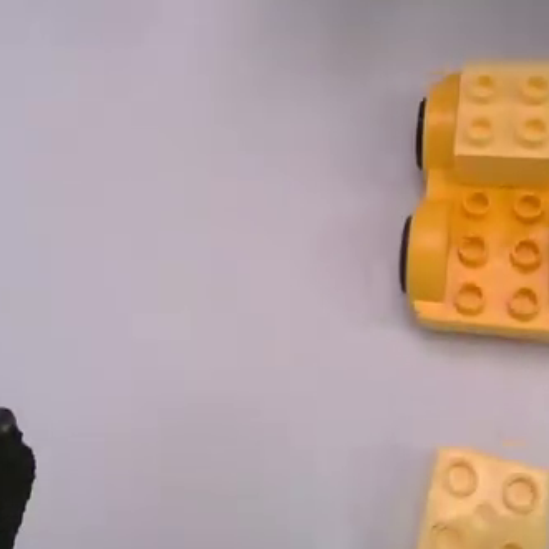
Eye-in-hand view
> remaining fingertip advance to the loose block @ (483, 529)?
1.8 in
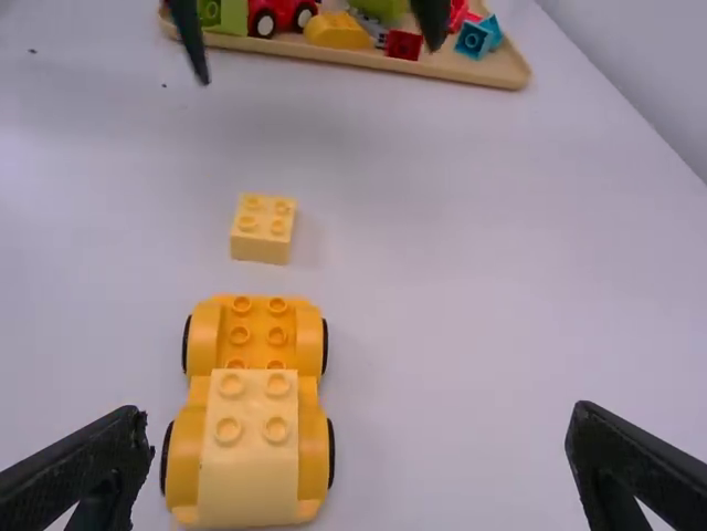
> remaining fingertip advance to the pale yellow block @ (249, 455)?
1.3 in
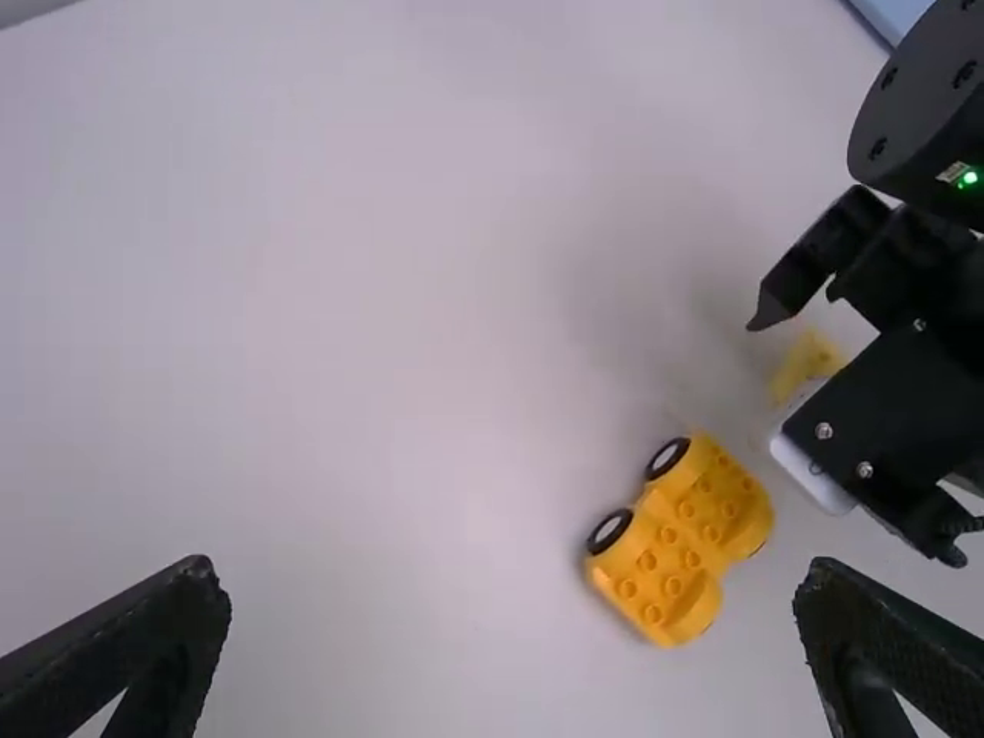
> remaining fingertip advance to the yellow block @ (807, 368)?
9.0 in
